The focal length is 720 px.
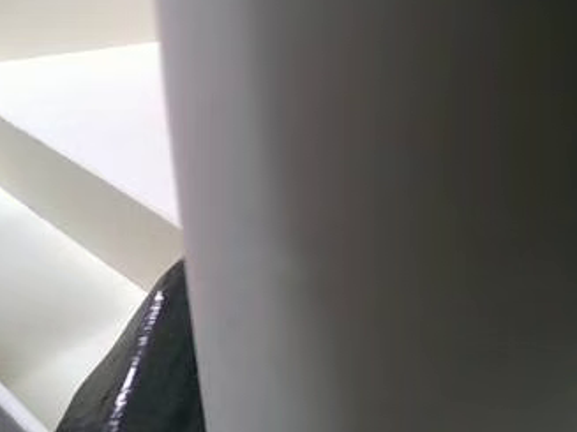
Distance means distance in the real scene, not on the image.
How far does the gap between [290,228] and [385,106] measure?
0.044 ft

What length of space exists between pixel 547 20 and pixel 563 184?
0.038ft

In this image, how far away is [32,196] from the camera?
182 mm

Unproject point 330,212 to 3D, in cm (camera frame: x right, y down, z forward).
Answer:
(0.3, 0.0, 5.3)

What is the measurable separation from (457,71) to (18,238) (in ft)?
0.495

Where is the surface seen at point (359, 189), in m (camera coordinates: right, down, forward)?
(0.005, -0.002, 0.051)

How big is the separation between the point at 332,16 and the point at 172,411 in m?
0.037

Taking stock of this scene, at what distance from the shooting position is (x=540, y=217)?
49 millimetres

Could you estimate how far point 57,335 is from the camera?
5.85 inches

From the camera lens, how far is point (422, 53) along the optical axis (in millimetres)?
45

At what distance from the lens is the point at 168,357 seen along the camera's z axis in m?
0.068

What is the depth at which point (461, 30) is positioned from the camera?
0.145ft

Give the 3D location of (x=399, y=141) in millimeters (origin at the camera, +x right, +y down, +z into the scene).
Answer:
(8, -5, 49)

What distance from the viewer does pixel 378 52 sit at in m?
0.047

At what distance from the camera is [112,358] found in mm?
74

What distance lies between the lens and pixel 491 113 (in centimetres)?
4.6
